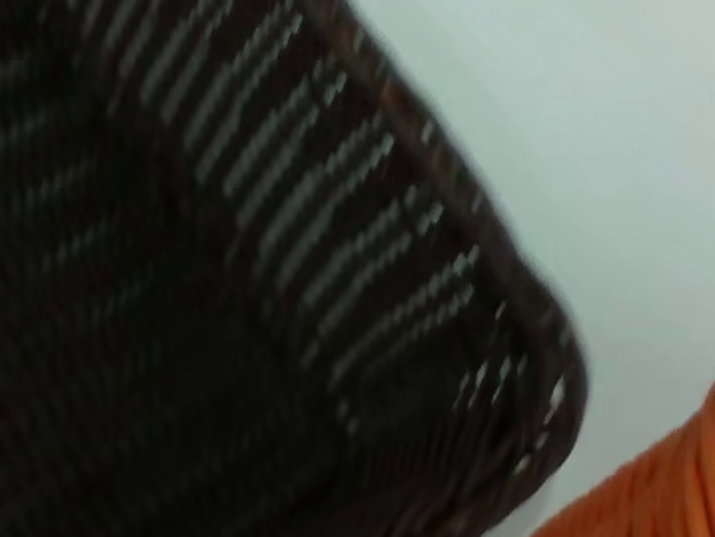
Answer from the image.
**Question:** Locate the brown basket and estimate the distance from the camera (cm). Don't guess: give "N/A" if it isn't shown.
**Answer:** (60, 306), 37.1 centimetres

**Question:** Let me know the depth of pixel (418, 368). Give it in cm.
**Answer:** The camera is 35.5 centimetres from pixel (418, 368).

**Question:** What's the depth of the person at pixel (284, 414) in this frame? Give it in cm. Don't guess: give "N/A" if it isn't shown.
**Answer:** N/A

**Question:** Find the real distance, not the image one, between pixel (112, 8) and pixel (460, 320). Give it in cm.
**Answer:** Looks like 15.9 centimetres.

